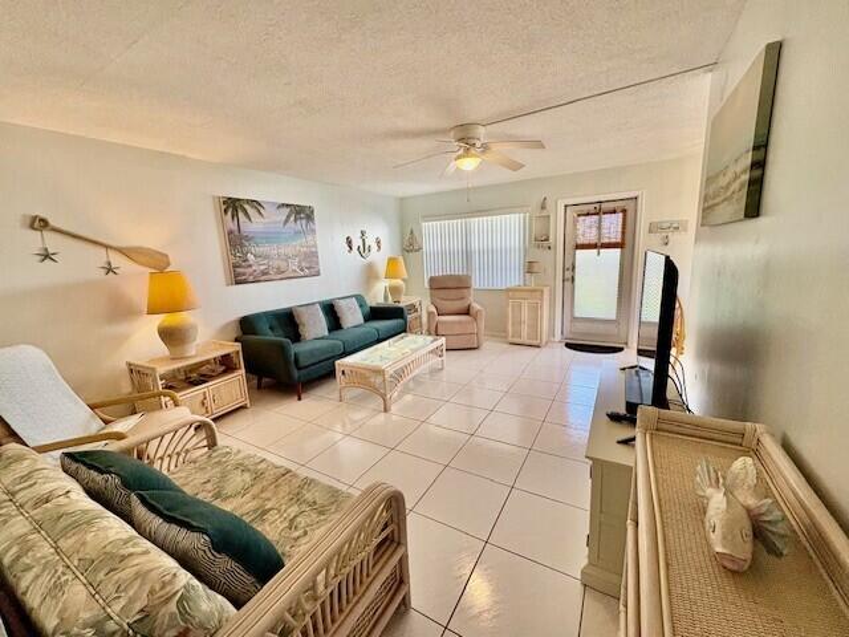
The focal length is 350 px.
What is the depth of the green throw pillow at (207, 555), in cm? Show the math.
Endpoints: (134, 492), (263, 587)
Real size ≈ 36.9 cm
Size in pixels = √((263 - 134)² + (587 - 492)²) = 160 px
Distance = focal length × real size / size in pixels = 350 × 36.9 / 160 = 80.7 cm
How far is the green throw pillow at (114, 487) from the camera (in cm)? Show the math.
Endpoints: (59, 459), (184, 494)
Real size ≈ 37.1 cm
Size in pixels = √((184 - 59)² + (494 - 459)²) = 130 px
Distance = focal length × real size / size in pixels = 350 × 37.1 / 130 = 99.9 cm
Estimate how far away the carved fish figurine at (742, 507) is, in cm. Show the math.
Endpoints: (704, 459), (747, 569)
Real size ≈ 20.9 cm
Size in pixels = √((747 - 704)² + (569 - 459)²) = 118 px
Distance = focal length × real size / size in pixels = 350 × 20.9 / 118 = 62.0 cm
